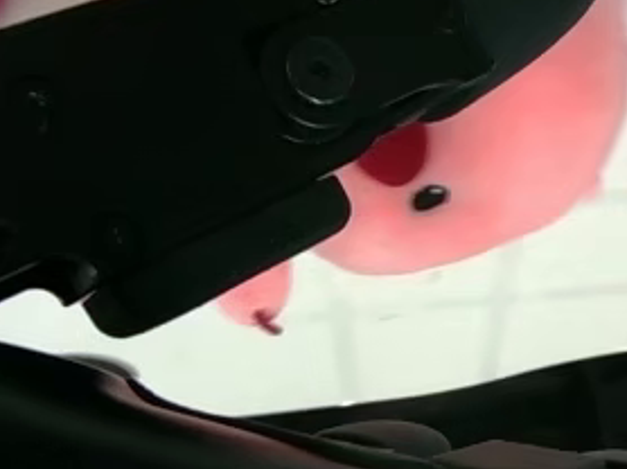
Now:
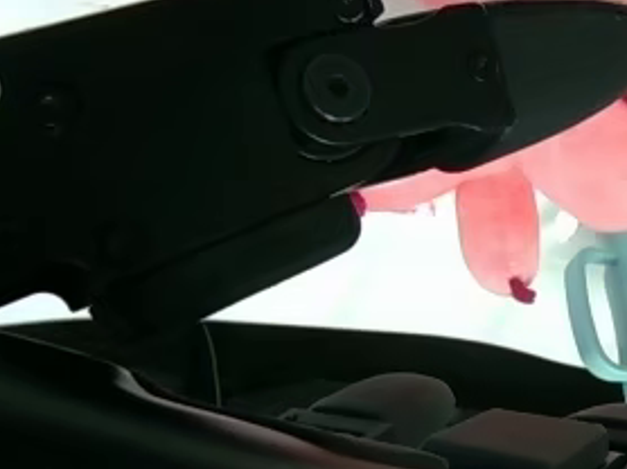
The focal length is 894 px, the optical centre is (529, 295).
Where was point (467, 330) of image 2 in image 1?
out of view
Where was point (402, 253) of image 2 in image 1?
out of view
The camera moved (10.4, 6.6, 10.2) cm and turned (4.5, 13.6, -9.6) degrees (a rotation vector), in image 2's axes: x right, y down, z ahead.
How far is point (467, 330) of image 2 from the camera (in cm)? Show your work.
In image 1: out of view, so can't triangulate
Depth by eye ≈ 53.9 cm
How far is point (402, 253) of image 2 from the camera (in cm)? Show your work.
In image 1: out of view, so can't triangulate
Depth by eye ≈ 46.0 cm
